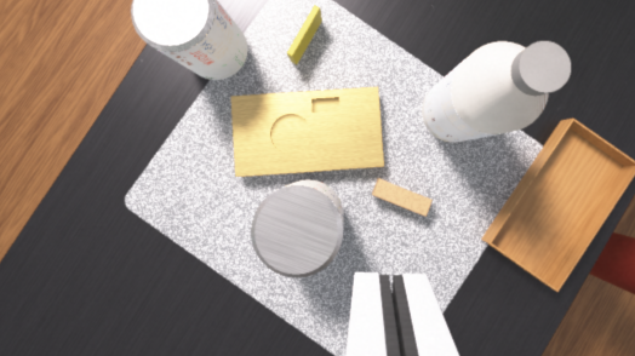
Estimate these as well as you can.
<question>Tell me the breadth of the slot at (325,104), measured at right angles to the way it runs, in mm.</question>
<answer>14 mm.</answer>
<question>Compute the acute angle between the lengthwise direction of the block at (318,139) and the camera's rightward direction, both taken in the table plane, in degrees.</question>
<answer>4 deg.</answer>
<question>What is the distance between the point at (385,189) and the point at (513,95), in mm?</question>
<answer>188 mm.</answer>
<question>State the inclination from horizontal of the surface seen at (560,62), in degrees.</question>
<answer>0 deg.</answer>
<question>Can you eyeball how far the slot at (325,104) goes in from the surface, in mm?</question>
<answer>7 mm.</answer>
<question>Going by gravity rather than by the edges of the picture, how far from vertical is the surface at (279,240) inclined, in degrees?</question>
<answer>90 deg.</answer>
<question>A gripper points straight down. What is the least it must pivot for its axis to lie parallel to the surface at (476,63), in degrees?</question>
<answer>26 deg.</answer>
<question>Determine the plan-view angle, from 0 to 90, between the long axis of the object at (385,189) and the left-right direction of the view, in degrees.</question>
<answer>22 deg.</answer>
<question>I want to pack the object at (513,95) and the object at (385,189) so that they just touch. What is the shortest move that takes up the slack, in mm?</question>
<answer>63 mm.</answer>
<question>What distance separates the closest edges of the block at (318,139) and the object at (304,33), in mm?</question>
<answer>32 mm.</answer>
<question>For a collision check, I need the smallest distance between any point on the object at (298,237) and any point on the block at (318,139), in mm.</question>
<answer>9 mm.</answer>
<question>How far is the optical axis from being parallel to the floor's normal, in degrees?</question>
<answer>4 deg.</answer>
